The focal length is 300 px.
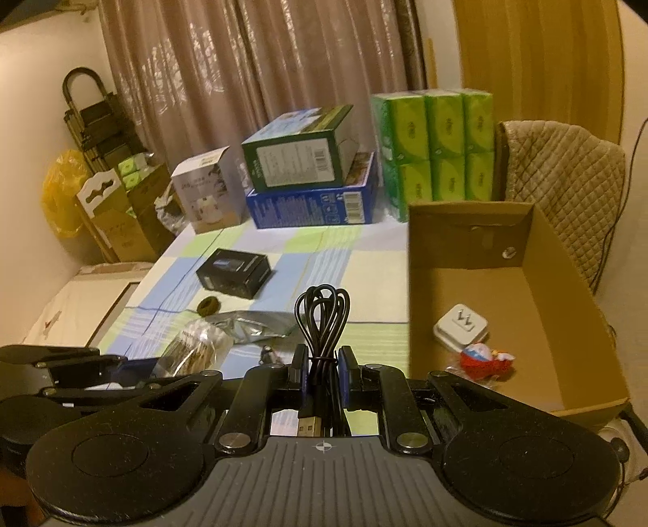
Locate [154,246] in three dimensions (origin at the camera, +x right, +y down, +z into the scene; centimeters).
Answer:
(-78.5, -16.6, 126.7)

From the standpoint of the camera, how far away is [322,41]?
116.0 centimetres

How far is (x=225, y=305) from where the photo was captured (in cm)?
53.8

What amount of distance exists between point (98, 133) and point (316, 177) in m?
1.767

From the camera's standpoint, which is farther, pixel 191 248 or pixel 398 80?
pixel 398 80

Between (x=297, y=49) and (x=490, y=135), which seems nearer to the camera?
(x=490, y=135)

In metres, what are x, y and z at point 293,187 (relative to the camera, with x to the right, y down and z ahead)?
(-0.061, -0.199, 0.624)

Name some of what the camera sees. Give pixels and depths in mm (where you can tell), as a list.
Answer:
- cardboard box [568, 292]: 285 mm
- coiled black cable [322, 320]

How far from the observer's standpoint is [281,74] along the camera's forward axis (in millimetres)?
1308

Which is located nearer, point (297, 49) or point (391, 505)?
point (391, 505)

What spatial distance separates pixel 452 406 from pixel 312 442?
0.037 m

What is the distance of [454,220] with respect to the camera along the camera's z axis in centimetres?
42.9

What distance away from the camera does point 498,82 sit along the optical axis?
1.649 feet

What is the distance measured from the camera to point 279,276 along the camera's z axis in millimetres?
567

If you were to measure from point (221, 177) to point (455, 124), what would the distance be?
20.83 inches

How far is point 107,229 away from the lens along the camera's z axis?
1.189m

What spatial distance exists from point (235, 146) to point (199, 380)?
71.18 inches

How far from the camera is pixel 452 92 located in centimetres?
48.3
